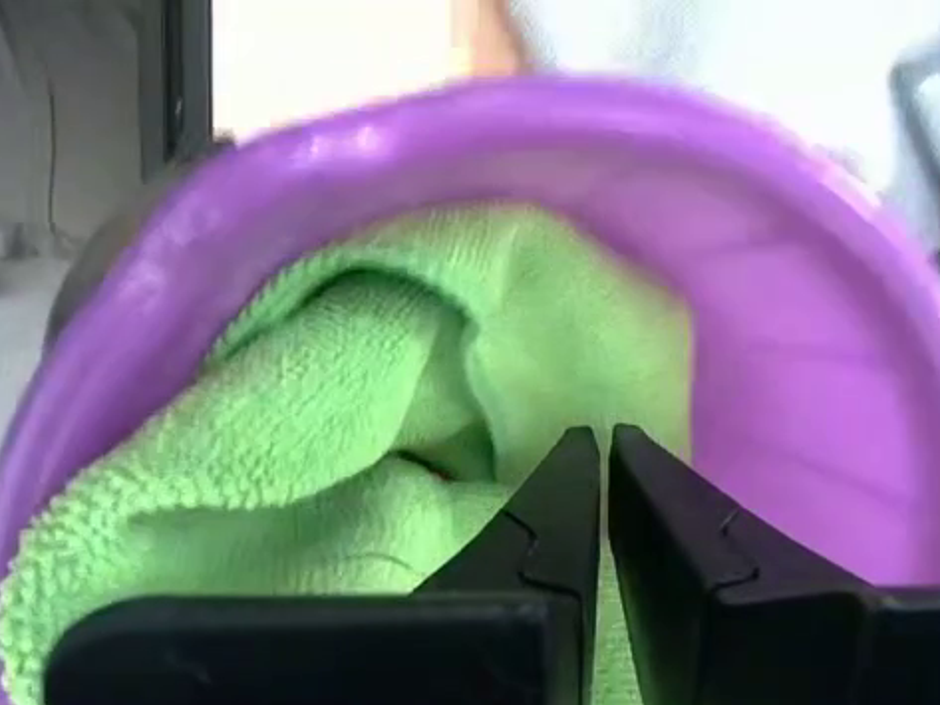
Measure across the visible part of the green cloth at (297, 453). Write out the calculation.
Physical size ≈ 11.1 cm
Opposite edges: (0, 600), (645, 282)
Apparent size = √((645 - 0)² + (600 - 282)²) = 719 px
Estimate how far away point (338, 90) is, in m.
0.21
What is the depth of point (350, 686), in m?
0.04
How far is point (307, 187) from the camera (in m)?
0.09
